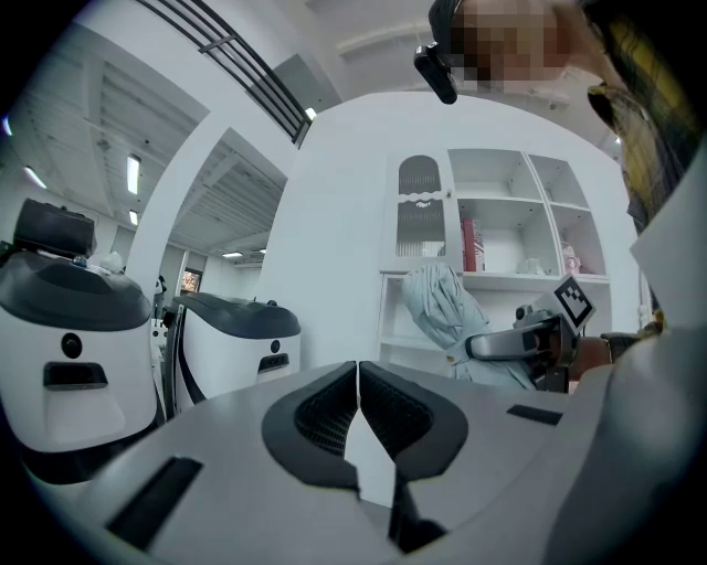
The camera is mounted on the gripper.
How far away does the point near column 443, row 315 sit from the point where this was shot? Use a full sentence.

The point near column 443, row 315 lies at roughly 7 in from the camera.

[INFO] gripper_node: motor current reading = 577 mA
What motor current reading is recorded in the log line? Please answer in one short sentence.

The recorded motor current reading is 577 mA.

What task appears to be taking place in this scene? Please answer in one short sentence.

A person appears to be handling a pale blue cloth item with a hand-held gripper.

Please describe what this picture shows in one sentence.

A wide-angle view past a dark two-fingered gripper shows a bright indoor space with white and grey machines on the left, a white shelving unit, and a person on the right beside another gripper device holding pale blue fabric.

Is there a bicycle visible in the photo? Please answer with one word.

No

